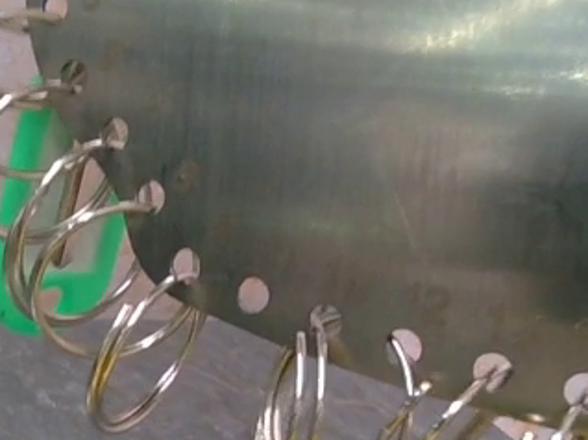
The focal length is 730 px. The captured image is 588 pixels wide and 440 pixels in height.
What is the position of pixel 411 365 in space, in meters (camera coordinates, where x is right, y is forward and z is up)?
(0.013, 0.081, -0.016)

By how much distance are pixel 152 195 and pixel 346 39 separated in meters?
0.030

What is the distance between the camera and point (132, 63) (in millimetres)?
90

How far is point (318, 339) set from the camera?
3.24 inches

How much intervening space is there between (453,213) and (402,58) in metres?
0.017

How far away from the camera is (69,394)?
511 mm

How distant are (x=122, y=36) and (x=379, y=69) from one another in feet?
0.108

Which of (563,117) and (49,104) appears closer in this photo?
(563,117)

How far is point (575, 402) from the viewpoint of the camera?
7.5 centimetres

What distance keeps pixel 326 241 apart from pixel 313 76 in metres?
0.018

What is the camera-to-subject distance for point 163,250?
0.091 metres

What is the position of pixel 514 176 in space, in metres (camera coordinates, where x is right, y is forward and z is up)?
(0.023, 0.075, 0.004)

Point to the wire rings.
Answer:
(135, 359)

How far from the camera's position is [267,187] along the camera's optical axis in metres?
0.084

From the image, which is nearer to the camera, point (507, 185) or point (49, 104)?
point (507, 185)

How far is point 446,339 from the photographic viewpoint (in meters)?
0.079

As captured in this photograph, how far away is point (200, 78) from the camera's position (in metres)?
0.086
